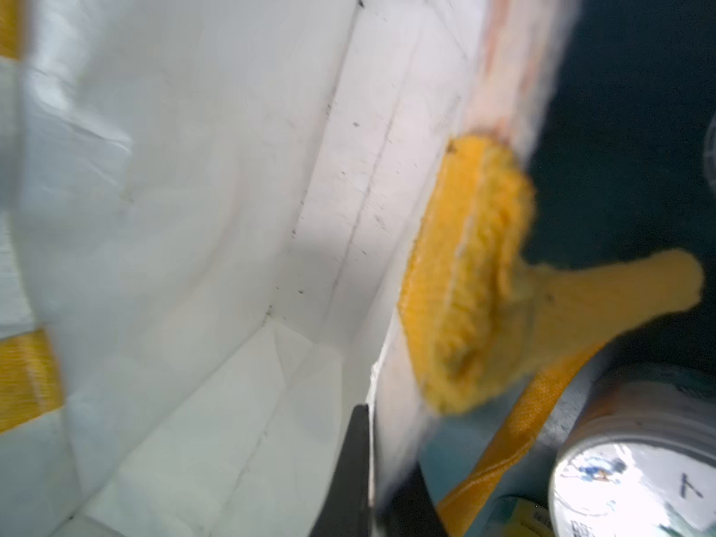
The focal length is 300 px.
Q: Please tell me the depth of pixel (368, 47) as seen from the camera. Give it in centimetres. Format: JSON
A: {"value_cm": 20.7}
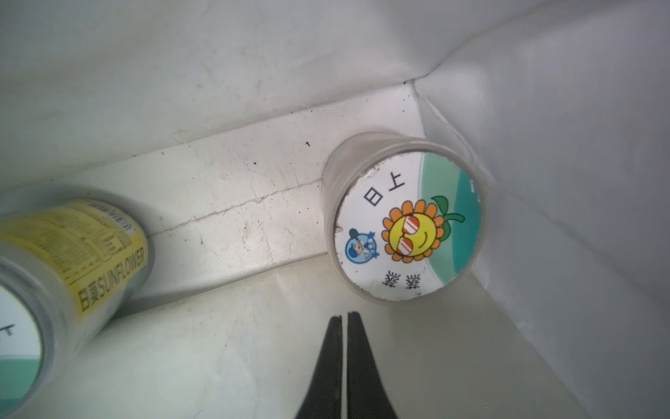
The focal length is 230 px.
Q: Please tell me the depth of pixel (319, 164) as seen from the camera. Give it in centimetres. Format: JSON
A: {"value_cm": 17.0}
